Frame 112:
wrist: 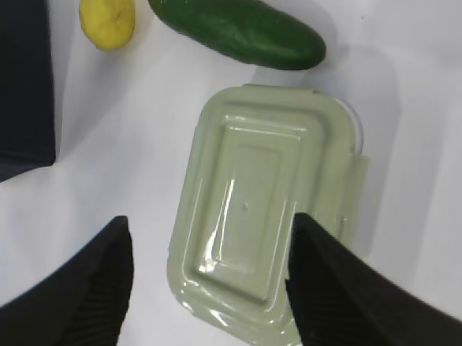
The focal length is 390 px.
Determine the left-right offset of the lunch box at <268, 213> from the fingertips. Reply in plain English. Roughly 3.6 cm right for the lunch box at <268, 213>.
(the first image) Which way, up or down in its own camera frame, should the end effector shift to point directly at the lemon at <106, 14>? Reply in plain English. Up, as the camera sees it.
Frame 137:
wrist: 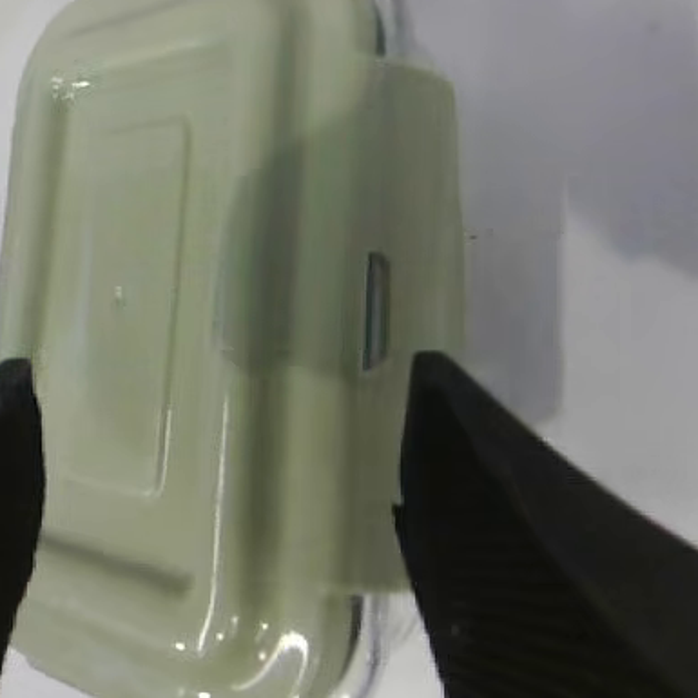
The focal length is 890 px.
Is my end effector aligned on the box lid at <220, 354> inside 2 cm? Yes.
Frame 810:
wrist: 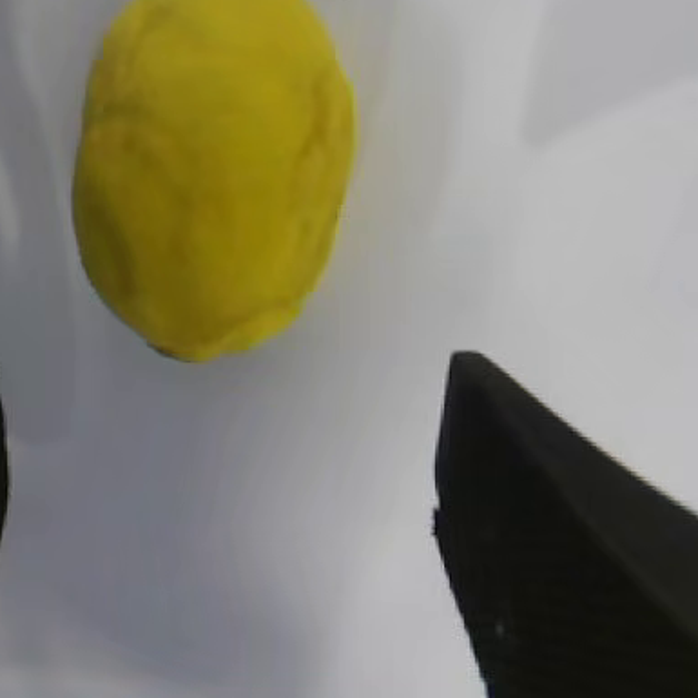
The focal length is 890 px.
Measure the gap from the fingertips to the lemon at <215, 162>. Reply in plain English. 4.1 cm.
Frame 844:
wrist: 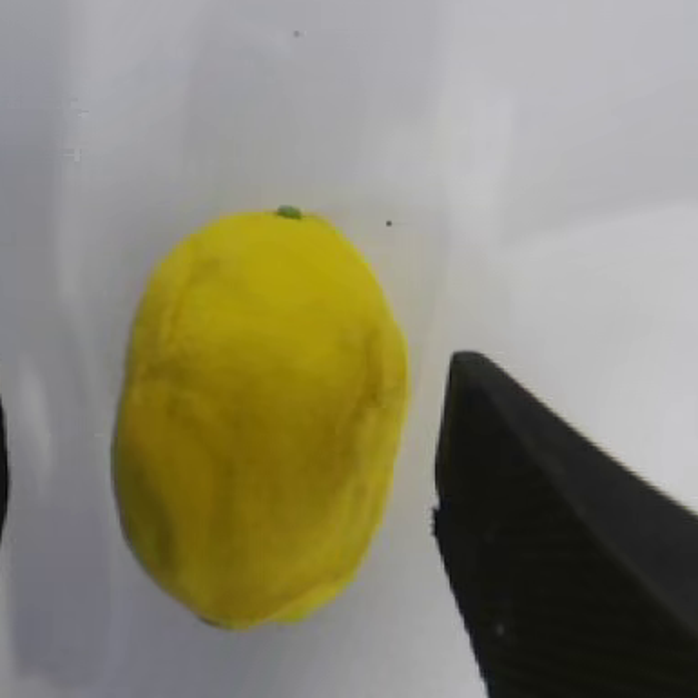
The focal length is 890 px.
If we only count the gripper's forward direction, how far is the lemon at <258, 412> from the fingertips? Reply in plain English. About 0.6 cm along the axis.
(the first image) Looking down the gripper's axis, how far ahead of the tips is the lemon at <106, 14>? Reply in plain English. 27.4 cm along the approach axis.
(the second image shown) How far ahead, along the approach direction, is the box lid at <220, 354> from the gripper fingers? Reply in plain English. It's 2.8 cm.
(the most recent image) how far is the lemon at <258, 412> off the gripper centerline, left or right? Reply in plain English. 0.6 cm right or so.
